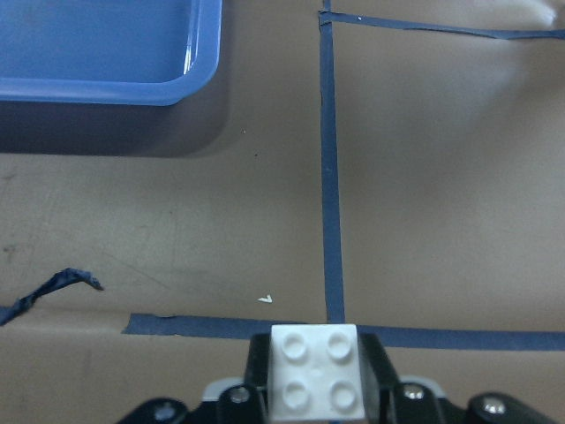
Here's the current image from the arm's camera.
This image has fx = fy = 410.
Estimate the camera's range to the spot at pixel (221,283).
roughly 21.5 cm
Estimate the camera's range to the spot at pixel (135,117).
roughly 25.7 cm
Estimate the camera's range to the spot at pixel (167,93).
roughly 22.7 cm
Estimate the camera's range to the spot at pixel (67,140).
roughly 24.5 cm
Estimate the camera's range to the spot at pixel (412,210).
roughly 24.8 cm
